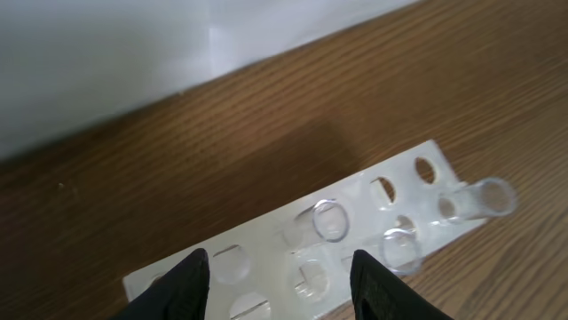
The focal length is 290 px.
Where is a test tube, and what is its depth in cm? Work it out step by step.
Location: (318, 226)
Opposite edges: (284, 229), (348, 217)
Span in the image = √((348 − 284)² + (229 − 217)²) = 65 px
Actual span ≈ 3.5 cm
Distance = focal length × actual span ÷ span in the image = 290 × 3.5 ÷ 65 = 15.6 cm
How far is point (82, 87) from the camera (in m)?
0.201
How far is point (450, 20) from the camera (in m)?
0.341
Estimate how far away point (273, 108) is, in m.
0.266
